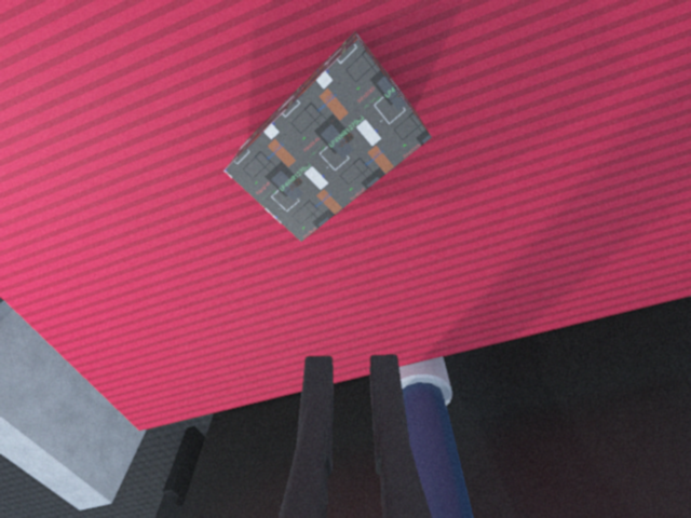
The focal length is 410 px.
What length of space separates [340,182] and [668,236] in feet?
1.271

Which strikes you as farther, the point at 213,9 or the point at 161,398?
the point at 161,398

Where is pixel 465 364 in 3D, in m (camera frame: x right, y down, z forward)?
(0.219, 0.191, 0.738)

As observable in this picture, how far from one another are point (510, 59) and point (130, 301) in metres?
0.495

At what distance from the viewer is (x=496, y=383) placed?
685 mm

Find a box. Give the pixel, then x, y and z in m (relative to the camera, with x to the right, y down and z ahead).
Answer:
(328,140), at (-0.013, -0.089, 0.306)

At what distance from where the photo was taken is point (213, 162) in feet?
1.344

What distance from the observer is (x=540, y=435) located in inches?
23.27

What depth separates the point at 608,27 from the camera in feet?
1.129

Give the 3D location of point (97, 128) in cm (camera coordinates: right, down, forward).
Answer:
(-23.9, -12.6, 39.2)

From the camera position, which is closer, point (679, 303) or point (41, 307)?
point (41, 307)

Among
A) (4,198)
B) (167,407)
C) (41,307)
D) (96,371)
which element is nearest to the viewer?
(4,198)

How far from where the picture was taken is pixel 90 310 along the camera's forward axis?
1.688ft

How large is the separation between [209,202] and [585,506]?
22.77 inches

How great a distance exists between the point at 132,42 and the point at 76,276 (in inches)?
11.18

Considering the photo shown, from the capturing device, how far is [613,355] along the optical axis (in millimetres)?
651

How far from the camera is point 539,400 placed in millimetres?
634

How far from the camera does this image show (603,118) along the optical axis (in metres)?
0.384
